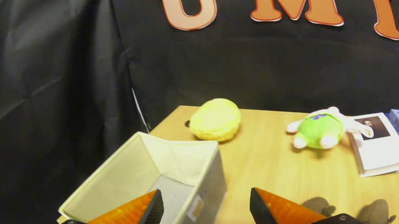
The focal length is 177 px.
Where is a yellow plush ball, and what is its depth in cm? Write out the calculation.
Pixel: (215, 119)
Opposite edges: (191, 116), (240, 124)
Size in the image = √((240 - 191)² + (124 - 116)²) = 50 px
True size ≈ 14.8 cm
Depth = focal length × true size / size in the image = 177 × 14.8 / 50 = 52.4 cm
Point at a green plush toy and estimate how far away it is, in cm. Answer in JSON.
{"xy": [321, 130], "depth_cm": 35.5}
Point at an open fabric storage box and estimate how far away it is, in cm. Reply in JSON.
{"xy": [177, 176], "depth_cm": 37.7}
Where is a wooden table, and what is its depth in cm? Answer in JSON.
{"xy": [275, 172], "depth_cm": 38.6}
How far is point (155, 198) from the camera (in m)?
0.12
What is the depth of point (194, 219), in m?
0.21
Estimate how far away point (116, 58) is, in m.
0.79
